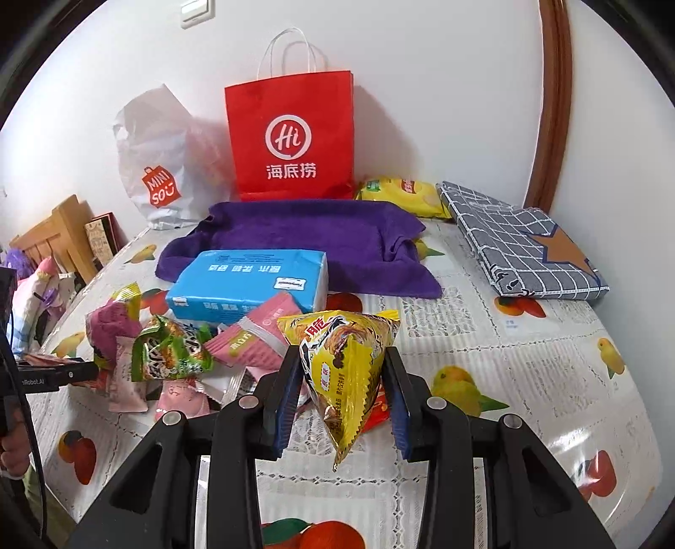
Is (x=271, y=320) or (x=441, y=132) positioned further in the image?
(x=441, y=132)

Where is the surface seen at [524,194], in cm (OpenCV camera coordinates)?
(46.3, -23.8, 51.6)

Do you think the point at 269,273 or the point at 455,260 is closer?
the point at 269,273

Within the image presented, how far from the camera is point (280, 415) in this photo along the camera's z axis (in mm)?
75

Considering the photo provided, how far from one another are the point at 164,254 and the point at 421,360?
1.196 ft

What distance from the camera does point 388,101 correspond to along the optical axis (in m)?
0.423

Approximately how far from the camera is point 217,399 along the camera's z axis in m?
0.179

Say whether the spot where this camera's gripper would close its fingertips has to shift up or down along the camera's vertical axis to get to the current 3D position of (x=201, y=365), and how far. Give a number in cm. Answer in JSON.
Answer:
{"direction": "down", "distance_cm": 2.3}

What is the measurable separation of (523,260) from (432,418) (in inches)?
13.76

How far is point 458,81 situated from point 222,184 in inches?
21.26

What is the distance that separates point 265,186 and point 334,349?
0.445 meters

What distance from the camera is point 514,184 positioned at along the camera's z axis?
1.654 ft

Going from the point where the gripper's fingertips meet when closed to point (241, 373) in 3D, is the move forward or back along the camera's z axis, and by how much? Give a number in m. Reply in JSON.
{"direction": "forward", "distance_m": 0.069}

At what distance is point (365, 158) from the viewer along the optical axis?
511 millimetres

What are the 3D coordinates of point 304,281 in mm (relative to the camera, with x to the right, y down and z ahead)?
(-34, -6, 226)

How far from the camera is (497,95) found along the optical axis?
1.221 feet

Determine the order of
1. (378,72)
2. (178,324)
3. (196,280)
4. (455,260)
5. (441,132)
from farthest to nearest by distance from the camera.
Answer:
1. (441,132)
2. (378,72)
3. (455,260)
4. (196,280)
5. (178,324)

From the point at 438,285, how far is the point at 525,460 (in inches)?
10.34

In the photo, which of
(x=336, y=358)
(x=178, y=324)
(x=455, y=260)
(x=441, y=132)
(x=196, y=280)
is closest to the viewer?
(x=336, y=358)

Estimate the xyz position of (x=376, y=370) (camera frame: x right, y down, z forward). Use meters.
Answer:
(0.014, 0.033, 0.101)

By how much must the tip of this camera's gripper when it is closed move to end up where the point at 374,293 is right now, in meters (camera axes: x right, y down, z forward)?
(0.035, -0.030, 0.168)

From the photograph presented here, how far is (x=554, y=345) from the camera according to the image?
220mm

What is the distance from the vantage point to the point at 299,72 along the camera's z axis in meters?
0.385

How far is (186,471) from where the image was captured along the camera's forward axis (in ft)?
0.164

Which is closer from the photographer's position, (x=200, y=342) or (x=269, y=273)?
(x=200, y=342)

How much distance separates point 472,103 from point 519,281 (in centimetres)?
40.9

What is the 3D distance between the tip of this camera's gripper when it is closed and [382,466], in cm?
9.3
